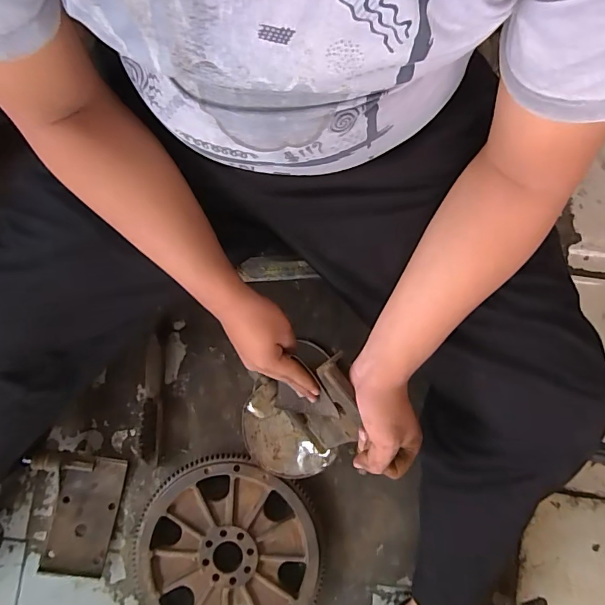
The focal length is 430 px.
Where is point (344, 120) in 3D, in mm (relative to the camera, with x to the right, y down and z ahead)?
(35, -152, 353)

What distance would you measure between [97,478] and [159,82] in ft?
2.17

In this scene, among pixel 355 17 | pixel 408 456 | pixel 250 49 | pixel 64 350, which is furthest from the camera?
pixel 64 350

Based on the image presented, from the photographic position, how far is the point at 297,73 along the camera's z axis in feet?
0.94

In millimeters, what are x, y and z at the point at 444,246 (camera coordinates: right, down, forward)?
(141, -55, 423)

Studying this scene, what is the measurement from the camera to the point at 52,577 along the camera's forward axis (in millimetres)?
719

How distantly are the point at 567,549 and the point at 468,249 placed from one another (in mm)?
648

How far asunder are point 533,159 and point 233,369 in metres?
0.59

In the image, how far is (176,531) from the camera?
2.406ft

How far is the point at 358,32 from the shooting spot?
250mm

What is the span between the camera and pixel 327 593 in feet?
2.44

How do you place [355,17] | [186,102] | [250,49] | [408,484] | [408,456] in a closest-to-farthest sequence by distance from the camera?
[355,17], [250,49], [186,102], [408,456], [408,484]

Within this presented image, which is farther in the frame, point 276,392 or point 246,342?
point 276,392

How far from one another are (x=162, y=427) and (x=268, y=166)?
1.799ft

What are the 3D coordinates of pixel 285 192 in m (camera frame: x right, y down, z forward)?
(-0.018, -0.122, 0.470)

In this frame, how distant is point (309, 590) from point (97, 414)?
1.544ft

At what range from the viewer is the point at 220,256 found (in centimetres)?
48.3

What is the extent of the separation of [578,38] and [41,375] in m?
0.67

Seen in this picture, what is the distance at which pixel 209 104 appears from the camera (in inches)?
13.53

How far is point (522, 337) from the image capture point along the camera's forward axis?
1.512 ft

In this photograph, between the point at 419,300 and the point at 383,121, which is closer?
the point at 383,121

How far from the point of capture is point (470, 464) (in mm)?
544

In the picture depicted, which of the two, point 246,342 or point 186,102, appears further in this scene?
point 246,342
